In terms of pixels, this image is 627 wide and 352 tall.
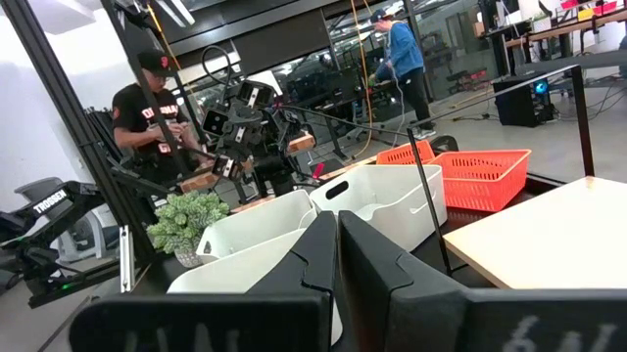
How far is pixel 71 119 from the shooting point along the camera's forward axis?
71.2 centimetres

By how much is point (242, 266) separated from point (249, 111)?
0.279m

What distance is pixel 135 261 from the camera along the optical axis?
0.769 metres

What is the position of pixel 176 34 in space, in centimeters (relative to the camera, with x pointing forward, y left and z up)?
(533.9, 230.1, 238.9)

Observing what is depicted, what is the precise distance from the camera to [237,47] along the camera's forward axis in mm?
5264

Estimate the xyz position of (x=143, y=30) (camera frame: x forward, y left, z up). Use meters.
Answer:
(2.630, 1.413, 1.212)

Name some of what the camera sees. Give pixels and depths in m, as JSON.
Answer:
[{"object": "table", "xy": [549, 235], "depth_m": 0.312}]

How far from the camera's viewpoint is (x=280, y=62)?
16.928ft

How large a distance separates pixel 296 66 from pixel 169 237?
4684 mm

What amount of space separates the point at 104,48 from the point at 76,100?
138.31 inches

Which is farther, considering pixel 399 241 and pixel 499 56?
pixel 499 56

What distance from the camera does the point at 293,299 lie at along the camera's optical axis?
36 millimetres

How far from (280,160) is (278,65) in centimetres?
476.3

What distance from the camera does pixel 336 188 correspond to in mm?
620

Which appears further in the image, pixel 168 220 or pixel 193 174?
pixel 193 174

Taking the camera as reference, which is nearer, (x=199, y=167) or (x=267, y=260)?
(x=267, y=260)

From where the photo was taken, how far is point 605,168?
2.071m

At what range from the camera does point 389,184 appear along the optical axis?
1.942ft
